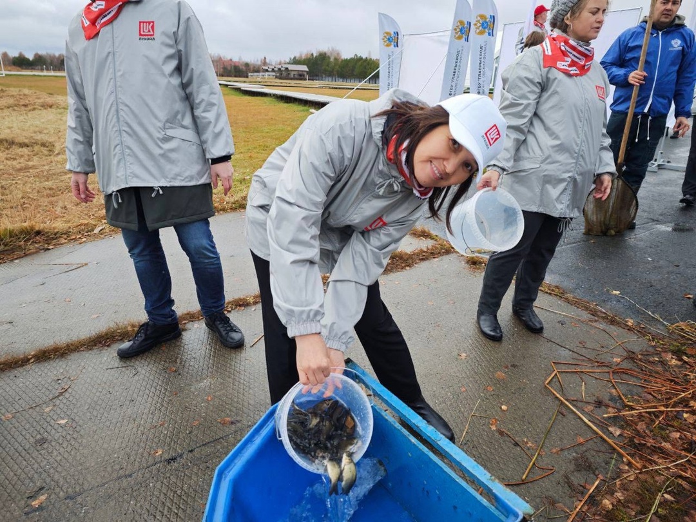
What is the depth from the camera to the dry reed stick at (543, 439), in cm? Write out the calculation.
Opposite edges: (559, 406), (523, 481)
True size across the view ≈ 36.2 cm
Size in the image = √((559 − 523)² + (481 − 406)²) = 83 px
Focal length ≈ 420 px
Depth = focal length × true size ÷ size in the image = 420 × 36.2 ÷ 83 = 183.2 cm
